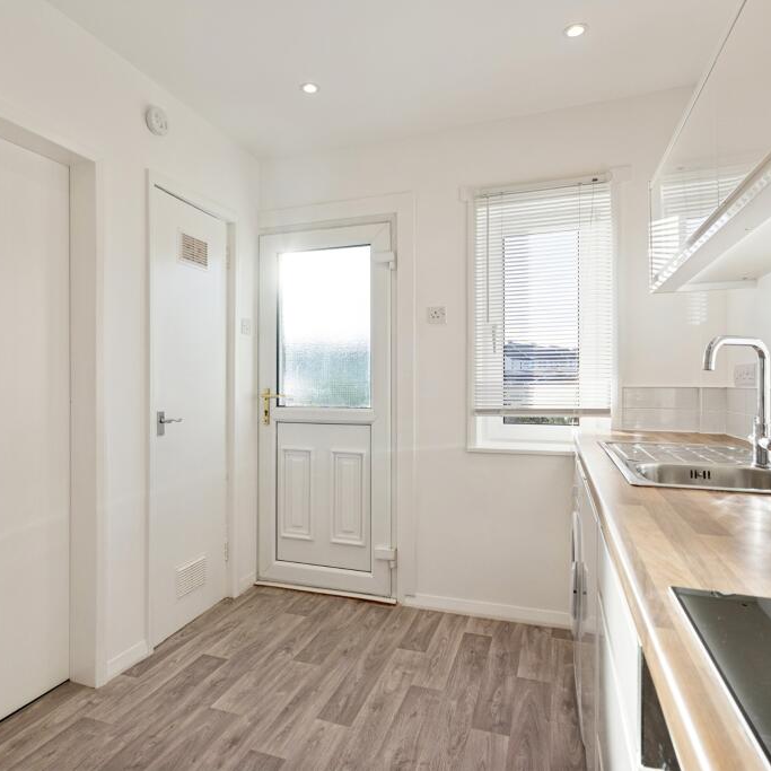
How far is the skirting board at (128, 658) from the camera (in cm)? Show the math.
Endpoints: (104, 681), (152, 651)
Physical span ≈ 22.8 cm
Apparent span = √((152 − 104)² + (681 − 651)²) = 57 px
Focal length ≈ 510 px
Depth = focal length × physical span / apparent span = 510 × 22.8 / 57 = 204.0 cm
